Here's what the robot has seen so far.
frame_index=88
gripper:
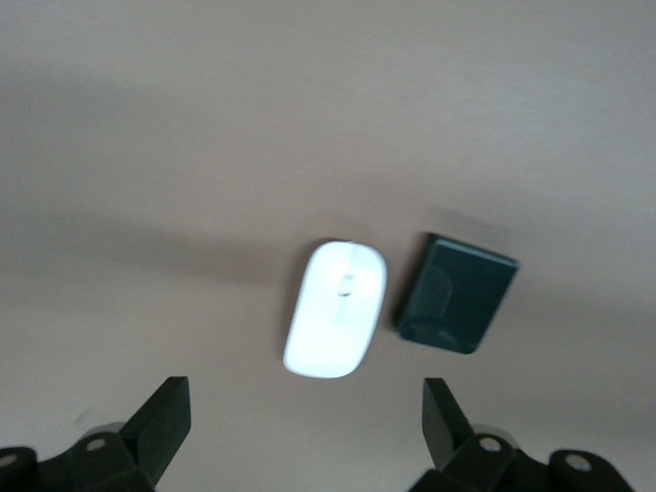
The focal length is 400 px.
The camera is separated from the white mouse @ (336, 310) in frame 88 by 10.6 inches.
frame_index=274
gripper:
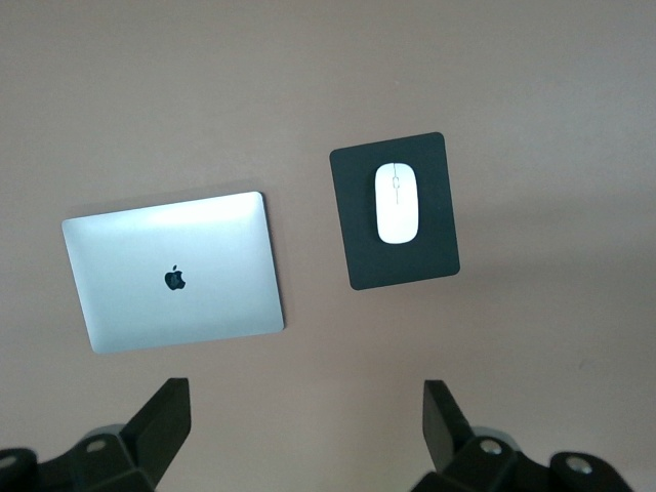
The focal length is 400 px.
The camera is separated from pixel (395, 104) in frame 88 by 9.9 inches.
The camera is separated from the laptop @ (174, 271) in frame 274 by 23.1 inches.
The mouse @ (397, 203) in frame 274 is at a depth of 21.5 inches.
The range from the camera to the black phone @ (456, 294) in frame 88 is 11.4 inches.
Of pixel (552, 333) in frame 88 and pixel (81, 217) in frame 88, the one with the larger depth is pixel (552, 333) in frame 88.
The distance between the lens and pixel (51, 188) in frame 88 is 9.6 inches.
